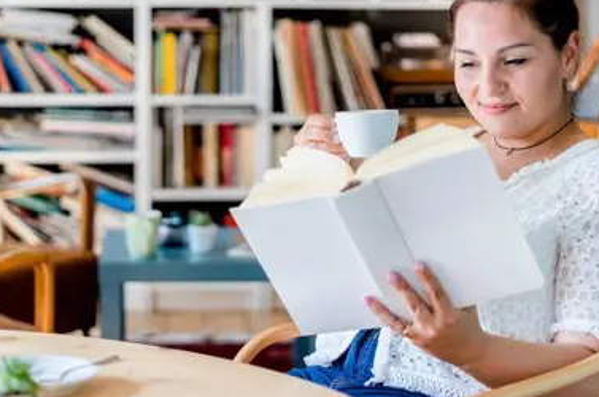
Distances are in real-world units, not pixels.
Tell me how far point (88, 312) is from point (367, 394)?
6.92ft

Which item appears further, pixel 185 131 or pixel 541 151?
pixel 185 131

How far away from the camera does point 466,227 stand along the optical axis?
1.28 metres

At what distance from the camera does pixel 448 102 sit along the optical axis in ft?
16.3

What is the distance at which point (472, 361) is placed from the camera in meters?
1.50

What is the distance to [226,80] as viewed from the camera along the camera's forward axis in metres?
4.95

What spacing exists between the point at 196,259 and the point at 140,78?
146 centimetres

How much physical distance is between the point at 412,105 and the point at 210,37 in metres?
0.78

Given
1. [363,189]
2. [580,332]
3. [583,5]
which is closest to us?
[363,189]

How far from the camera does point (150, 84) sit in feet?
16.0

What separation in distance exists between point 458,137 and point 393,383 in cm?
55

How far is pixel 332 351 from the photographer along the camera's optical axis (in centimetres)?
180

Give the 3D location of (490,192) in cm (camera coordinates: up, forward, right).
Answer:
(1, 124, 17)

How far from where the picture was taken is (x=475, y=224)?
128 centimetres

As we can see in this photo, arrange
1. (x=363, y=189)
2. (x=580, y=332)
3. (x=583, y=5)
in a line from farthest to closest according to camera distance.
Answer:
(x=583, y=5) > (x=580, y=332) > (x=363, y=189)

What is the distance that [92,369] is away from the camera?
1427mm

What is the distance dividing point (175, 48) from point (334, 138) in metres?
3.25

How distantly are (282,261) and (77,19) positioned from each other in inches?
146

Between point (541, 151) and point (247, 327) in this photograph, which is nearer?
point (541, 151)

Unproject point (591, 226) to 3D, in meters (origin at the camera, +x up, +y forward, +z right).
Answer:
(-0.03, 1.64, 0.35)

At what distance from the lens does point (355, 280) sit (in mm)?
1399

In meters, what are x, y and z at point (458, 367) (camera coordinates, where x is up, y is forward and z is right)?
(-0.20, 1.57, 0.18)
